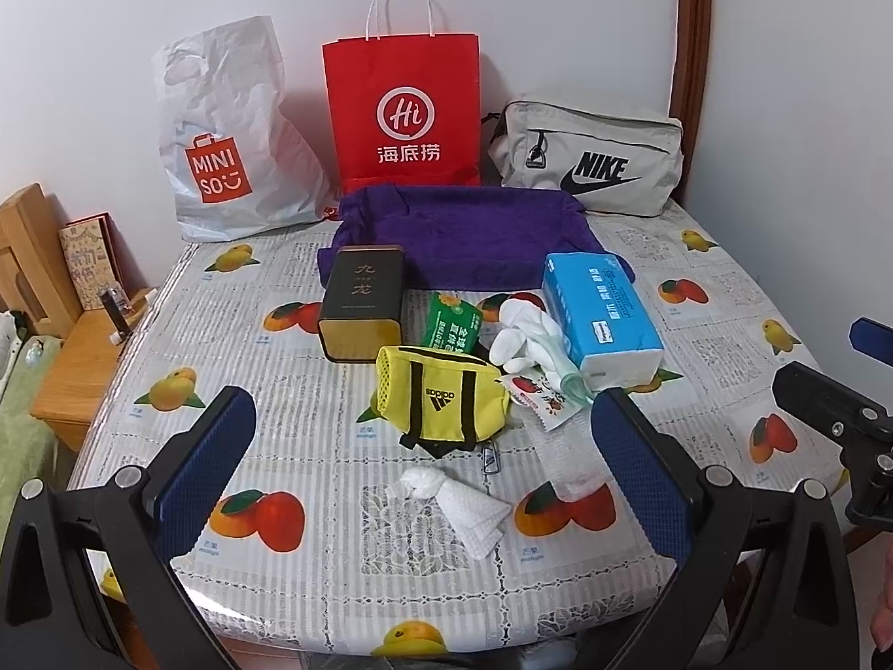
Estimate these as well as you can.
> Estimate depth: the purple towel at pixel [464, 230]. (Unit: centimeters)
approximately 58.4 centimeters
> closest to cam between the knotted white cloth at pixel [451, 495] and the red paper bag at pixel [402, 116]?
the knotted white cloth
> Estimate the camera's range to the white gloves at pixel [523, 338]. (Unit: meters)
approximately 0.345 meters
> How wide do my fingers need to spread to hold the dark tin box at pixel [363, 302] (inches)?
approximately 3.0 inches
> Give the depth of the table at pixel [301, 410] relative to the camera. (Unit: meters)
approximately 0.349 meters
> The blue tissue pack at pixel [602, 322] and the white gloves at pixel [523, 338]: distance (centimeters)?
approximately 7.9 centimeters
